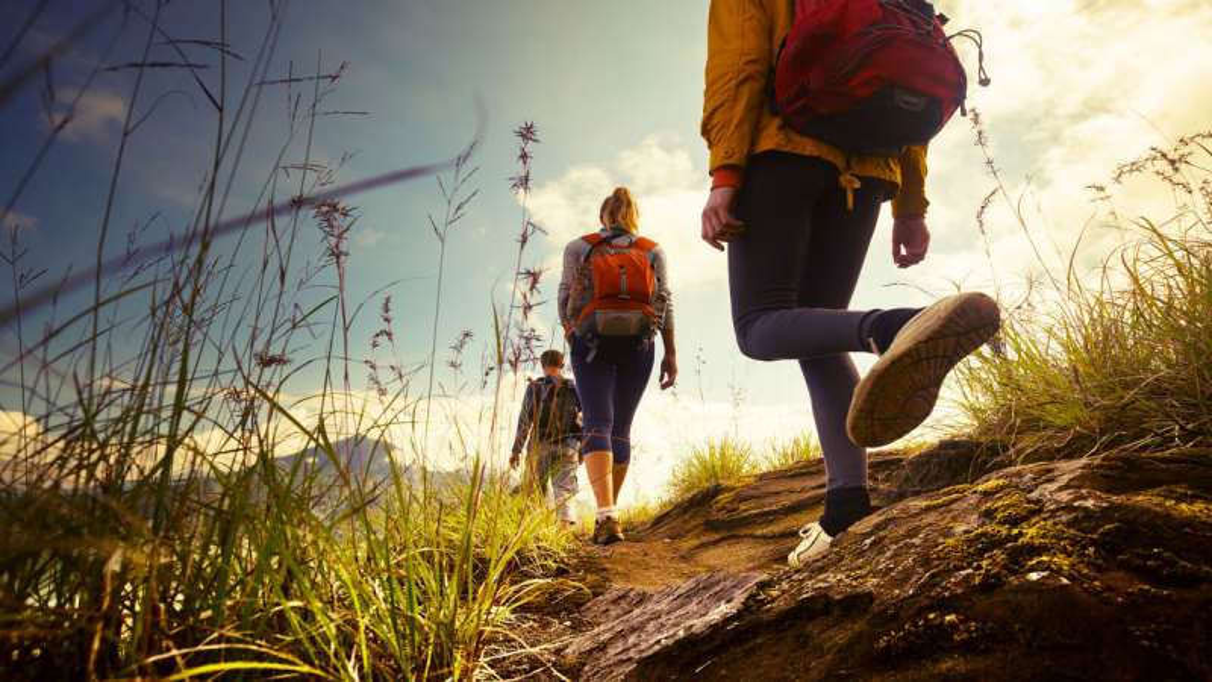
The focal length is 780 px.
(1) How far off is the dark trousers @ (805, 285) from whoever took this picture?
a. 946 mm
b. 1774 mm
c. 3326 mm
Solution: b.
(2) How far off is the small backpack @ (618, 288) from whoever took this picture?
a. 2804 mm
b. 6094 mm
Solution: a.
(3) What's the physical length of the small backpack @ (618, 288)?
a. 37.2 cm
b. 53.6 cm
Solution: a.
